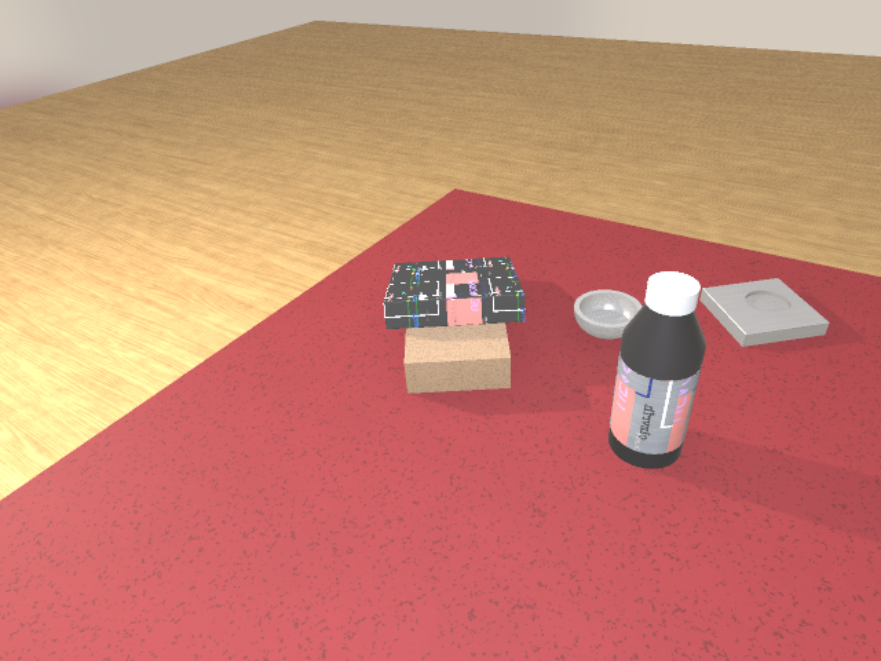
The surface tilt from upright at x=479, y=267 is 75 degrees.
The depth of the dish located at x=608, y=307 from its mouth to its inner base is 0.016 m.
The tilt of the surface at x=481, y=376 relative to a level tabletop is 90 degrees.
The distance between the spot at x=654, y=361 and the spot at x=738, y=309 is 0.225 m.
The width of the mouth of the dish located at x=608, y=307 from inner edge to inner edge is 0.051 m.
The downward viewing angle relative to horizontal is 36 degrees.
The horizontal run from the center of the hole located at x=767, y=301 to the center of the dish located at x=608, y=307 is 0.146 m.
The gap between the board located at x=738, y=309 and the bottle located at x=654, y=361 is 0.127 m.
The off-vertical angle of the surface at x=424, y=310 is 15 degrees.
